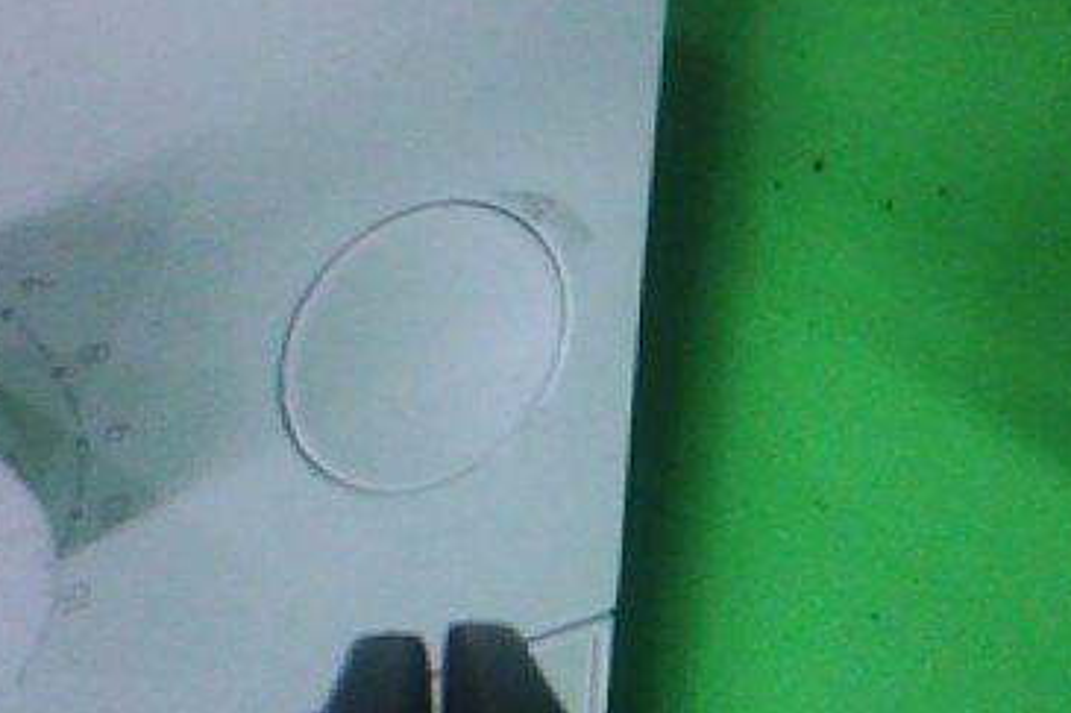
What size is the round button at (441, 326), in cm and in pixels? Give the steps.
Physical size ≈ 3.3 cm
Endpoints: (309, 459), (535, 233)
Size in the image = √((535 - 309)² + (459 - 233)²) = 320 px
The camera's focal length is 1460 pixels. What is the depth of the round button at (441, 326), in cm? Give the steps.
Depth = focal length · physical size / size in the image = 1460 · 3.3 / 320 = 15.1 cm
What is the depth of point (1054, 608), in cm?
14.5
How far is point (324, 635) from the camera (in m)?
0.17
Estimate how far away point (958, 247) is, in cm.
14.6
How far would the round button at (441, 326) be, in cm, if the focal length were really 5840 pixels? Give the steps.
Depth = focal length · physical size / size in the image = 5840 · 3.3 / 320 = 60.2 cm
